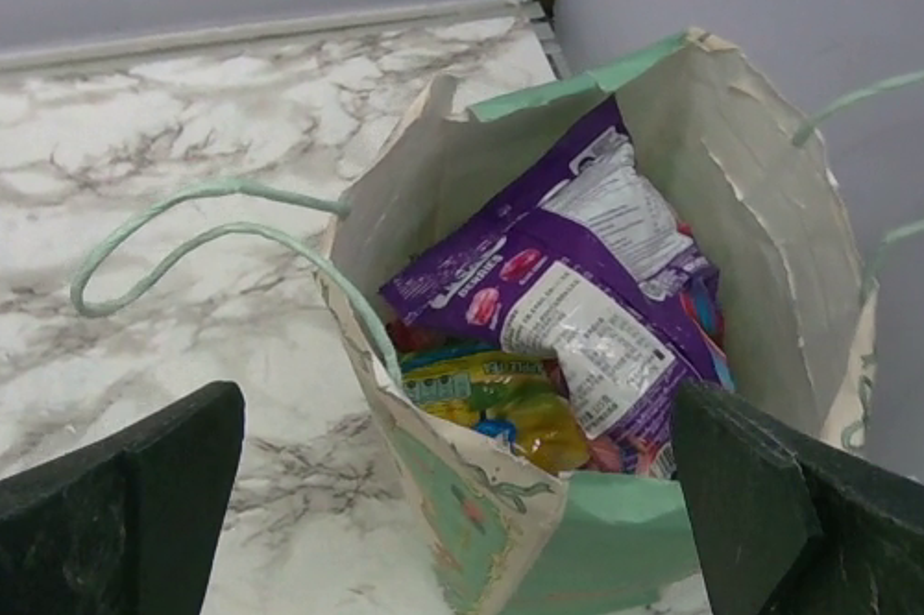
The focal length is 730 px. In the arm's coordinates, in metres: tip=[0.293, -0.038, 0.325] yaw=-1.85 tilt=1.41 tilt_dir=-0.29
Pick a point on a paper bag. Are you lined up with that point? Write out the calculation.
Paper bag: at (523, 549)
Spot straight below the gripper: (424, 610)
Offset right in the image ≈ 0.028 m
Offset up in the image ≈ -0.008 m, after correcting for the viewing angle (in raw pixels, the point is above the landing spot)
Image right, in the arm's axes = (cos(yaw), sin(yaw)) = (cos(-1.85), sin(-1.85)) = (-0.276, -0.961)
Image up, in the arm's axes = (-sin(yaw), cos(yaw)) = (0.961, -0.276)
Move = offset right × image right + offset up × image up = 0.028 × (-0.276, -0.961) + (-0.008) × (0.961, -0.276) = (-0.015, -0.025) m
Goal = tip + move = (0.293, -0.038) + (-0.015, -0.025) = (0.278, -0.063) m
Distance to move = √((-0.015)² + (-0.025)²) = 0.029 m
Lined up (within 0.02 m)? 0.029 ≥ 0.02, so no
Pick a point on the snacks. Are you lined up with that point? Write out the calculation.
Snacks: at (570, 294)
Spot straight below the gripper: (424, 610)
Offset right in the image ≈ 0.047 m
Offset up in the image ≈ 0.081 m
Image right, in the arm's axes = (cos(yaw), sin(yaw)) = (cos(-1.85), sin(-1.85)) = (-0.276, -0.961)
Image up, in the arm's axes = (-sin(yaw), cos(yaw)) = (0.961, -0.276)
Move = offset right × image right + offset up × image up = 0.047 × (-0.276, -0.961) + 0.081 × (0.961, -0.276) = (0.065, -0.068) m
Goal = tip + move = (0.293, -0.038) + (0.065, -0.068) = (0.358, -0.106) m
Distance to move = √(0.065² + (-0.068)²) = 0.094 m
Lined up (within 0.02 m)? 0.094 ≥ 0.02, so no
